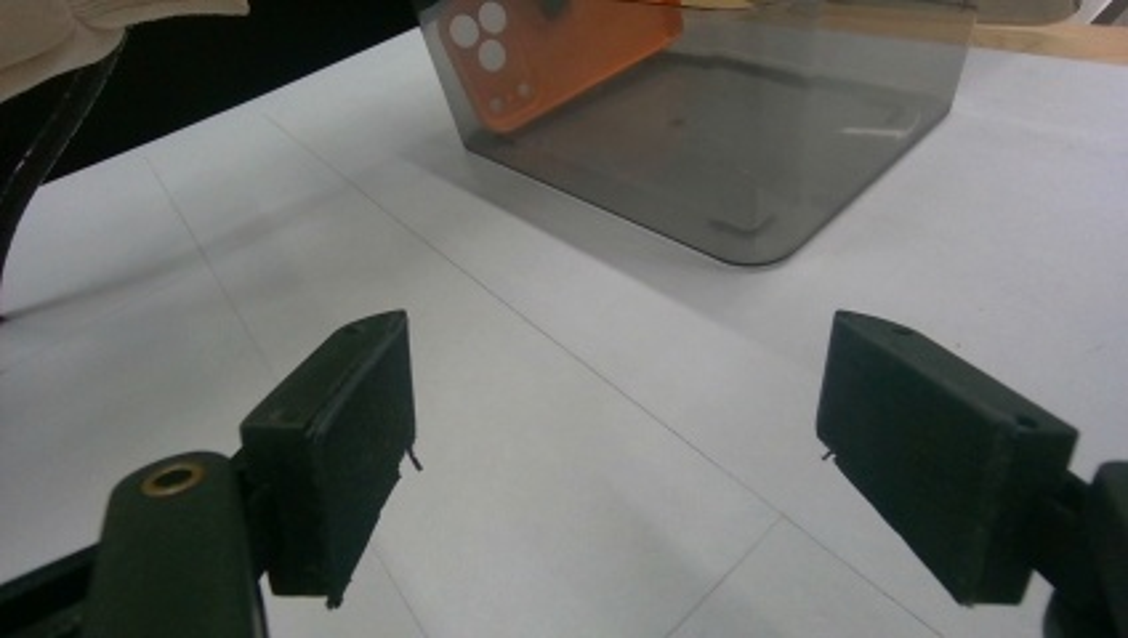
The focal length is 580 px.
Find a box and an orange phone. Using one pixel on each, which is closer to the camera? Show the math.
Box: at (719, 112), depth ≈ 19.2 cm
Orange phone: at (533, 49), depth ≈ 24.1 cm
Depths: 19.2 < 24.1
Closer to the camera: box
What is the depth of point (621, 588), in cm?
15.2
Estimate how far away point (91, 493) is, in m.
0.21
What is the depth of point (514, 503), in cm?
17.6
